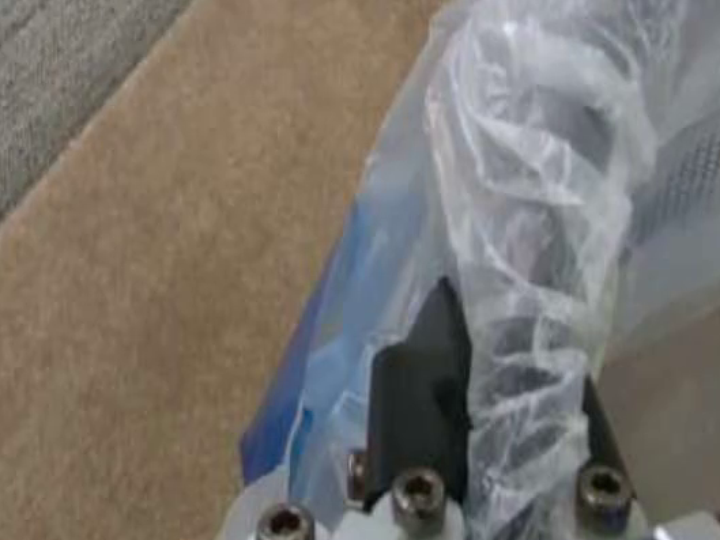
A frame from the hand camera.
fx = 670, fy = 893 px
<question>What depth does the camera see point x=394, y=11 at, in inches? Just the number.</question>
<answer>25.0</answer>
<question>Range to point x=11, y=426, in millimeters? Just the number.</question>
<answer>421</answer>
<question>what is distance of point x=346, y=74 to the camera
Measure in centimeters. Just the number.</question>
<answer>59.1</answer>
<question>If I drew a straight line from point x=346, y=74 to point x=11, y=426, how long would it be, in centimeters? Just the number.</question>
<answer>33.3</answer>
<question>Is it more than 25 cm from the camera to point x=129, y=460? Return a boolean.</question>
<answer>true</answer>
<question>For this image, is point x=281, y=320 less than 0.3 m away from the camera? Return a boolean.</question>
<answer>false</answer>
